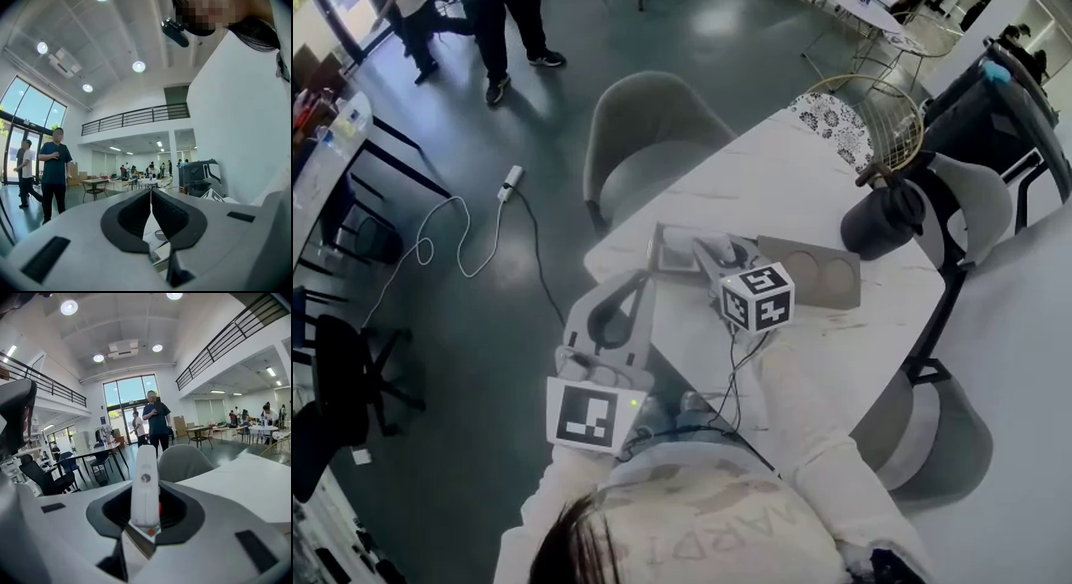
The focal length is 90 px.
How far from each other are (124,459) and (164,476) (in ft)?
5.314

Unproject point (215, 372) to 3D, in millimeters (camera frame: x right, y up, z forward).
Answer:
(2341, 2211, 1964)

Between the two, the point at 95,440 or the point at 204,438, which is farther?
the point at 95,440

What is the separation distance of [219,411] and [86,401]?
27.691 feet

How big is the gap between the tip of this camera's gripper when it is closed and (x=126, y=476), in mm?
1836

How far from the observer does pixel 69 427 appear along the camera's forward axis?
14.838 feet

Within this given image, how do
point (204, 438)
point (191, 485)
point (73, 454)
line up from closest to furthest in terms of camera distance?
point (191, 485), point (73, 454), point (204, 438)

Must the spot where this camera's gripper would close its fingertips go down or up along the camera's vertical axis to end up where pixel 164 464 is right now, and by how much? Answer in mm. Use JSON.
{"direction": "down", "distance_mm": 105}

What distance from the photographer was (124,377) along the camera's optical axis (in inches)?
174.45

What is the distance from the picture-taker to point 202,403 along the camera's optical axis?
476.0 cm

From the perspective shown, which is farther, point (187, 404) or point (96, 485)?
point (187, 404)

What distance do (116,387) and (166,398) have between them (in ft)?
10.024

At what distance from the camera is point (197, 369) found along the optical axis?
278.5cm

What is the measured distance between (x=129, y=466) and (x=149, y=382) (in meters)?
4.827

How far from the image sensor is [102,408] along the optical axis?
455.5 centimetres

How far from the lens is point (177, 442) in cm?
375.8

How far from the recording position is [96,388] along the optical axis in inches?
172.38

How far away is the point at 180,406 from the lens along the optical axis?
4.816 metres

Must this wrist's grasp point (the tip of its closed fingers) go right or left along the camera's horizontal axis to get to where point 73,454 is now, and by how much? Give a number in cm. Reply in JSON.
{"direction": "left", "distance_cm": 140.7}

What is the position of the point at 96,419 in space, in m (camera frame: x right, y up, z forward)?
(-2.873, 1.082, 4.587)

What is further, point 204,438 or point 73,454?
point 204,438

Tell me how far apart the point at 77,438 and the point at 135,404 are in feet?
12.710

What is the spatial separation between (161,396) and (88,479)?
16.611 ft

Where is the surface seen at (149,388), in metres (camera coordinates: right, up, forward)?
(0.248, 2.968, 4.709)

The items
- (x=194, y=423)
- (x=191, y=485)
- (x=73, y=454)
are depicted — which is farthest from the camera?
(x=194, y=423)

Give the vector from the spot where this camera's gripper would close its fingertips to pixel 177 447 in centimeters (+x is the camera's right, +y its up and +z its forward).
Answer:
(20.8, -0.5, 41.5)

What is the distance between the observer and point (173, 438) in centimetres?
357.1
